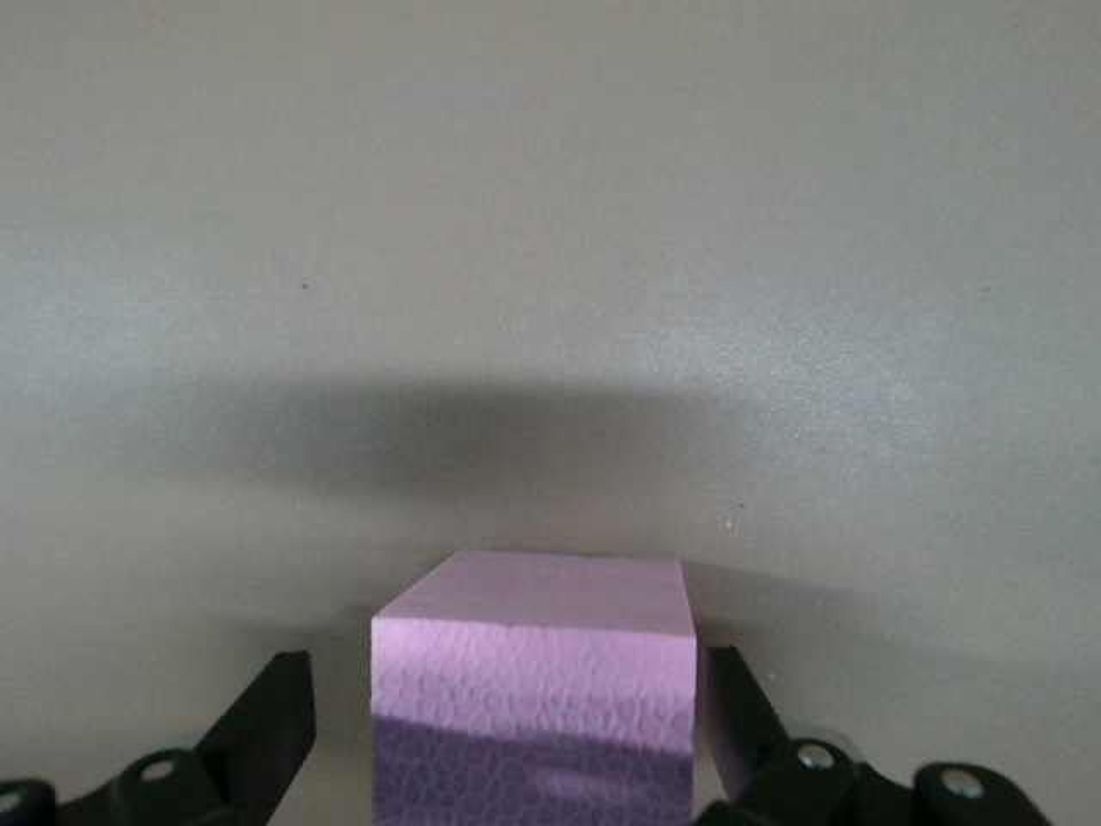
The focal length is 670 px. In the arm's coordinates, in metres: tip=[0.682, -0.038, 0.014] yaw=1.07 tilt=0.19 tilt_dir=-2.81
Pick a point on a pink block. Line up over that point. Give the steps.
Pink block: at (535, 678)
Spot straight below the gripper: (510, 658)
Gap right in the image ≈ 0.013 m
Gap up in the image ≈ 0.011 m (as if seen from straight overhead; perspective puts the point's pixel below the landing spot)
Image right, in the arm's axes = (cos(yaw), sin(yaw)) = (cos(1.07), sin(1.07)) = (0.480, 0.877)
Image up, in the arm's axes = (-sin(yaw), cos(yaw)) = (-0.877, 0.480)
Move = gap right × image right + gap up × image up = 0.013 × (0.480, 0.877) + 0.011 × (-0.877, 0.480) = (-0.003, 0.017) m
New position = tip + move = (0.682, -0.038) + (-0.003, 0.017) = (0.679, -0.021) m
Length of the move = √((-0.003)² + 0.017²) = 0.017 m
Already lined up (within 0.02 m)? 0.017 < 0.02, so yes
